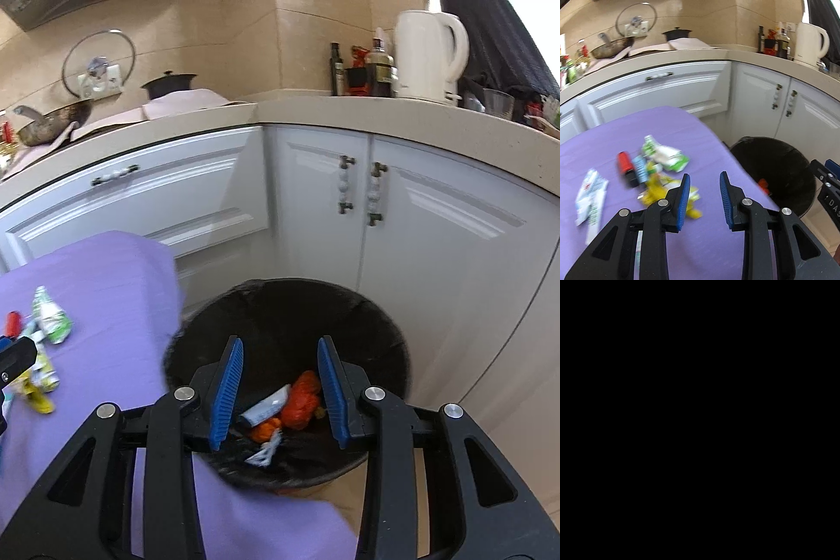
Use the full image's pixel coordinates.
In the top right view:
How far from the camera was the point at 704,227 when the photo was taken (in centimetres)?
13.2

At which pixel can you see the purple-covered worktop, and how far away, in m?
(681,129), 0.291 m

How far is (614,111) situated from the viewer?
48.5cm

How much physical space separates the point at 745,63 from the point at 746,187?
2.063 feet

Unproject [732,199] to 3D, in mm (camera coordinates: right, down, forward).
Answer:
(21, 40, 80)

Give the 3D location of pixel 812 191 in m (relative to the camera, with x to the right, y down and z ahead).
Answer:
(0.280, 0.126, 0.220)

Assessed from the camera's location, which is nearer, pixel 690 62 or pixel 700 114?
pixel 690 62

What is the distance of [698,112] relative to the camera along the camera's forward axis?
0.72m

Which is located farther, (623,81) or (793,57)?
(793,57)

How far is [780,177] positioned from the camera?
37.7cm

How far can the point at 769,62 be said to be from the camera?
1.385 ft

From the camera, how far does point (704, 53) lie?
55.9cm

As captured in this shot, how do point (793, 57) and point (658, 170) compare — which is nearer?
point (658, 170)

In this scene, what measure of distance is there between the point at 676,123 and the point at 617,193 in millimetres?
206

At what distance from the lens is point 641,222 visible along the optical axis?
61mm

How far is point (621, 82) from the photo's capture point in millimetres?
436

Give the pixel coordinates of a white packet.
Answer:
[594,194]

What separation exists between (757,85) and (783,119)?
0.21 meters

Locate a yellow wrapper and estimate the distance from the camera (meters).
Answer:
(657,192), 0.153 meters

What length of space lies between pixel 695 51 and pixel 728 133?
1.953 ft
